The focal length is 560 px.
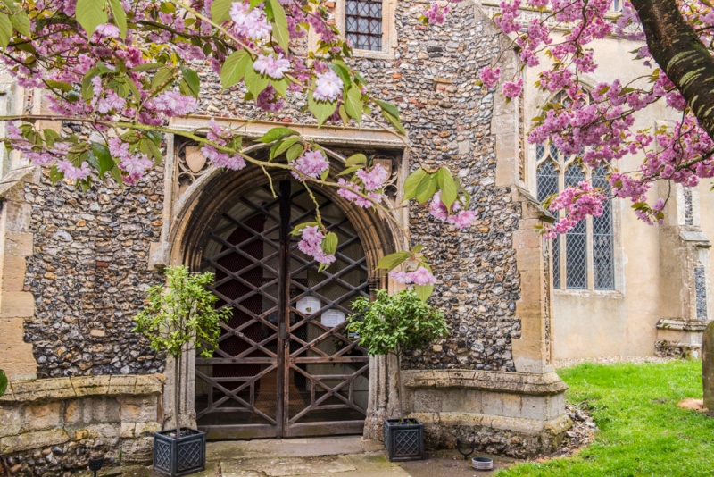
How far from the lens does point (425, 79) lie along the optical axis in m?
7.11

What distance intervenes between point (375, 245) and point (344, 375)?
1679 mm

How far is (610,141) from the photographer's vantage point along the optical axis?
17.2 feet

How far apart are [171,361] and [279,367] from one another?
132 centimetres

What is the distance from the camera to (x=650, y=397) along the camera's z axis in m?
7.58

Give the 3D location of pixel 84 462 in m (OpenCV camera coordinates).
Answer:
(-2.71, 2.22, 5.55)

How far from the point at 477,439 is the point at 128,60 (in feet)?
17.1

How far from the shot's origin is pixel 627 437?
6.09 meters

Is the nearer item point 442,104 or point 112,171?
point 112,171

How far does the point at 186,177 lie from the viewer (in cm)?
641

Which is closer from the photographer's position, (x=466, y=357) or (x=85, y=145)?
(x=85, y=145)

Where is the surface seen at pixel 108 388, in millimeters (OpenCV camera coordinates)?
(-2562, 1541, 5754)

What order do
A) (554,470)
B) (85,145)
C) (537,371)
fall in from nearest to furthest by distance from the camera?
(85,145) → (554,470) → (537,371)

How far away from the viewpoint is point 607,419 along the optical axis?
22.3 feet

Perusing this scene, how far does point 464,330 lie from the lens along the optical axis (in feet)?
21.9

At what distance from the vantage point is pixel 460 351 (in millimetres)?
6676

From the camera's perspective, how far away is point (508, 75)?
22.4 ft

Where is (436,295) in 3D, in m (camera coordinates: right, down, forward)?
(0.97, 0.69, 6.77)

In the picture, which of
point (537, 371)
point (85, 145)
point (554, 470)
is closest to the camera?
point (85, 145)

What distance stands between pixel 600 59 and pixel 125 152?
12761 mm

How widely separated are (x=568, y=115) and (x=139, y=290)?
15.7 feet

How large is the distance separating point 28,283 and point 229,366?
7.93 ft

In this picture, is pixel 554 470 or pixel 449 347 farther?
pixel 449 347
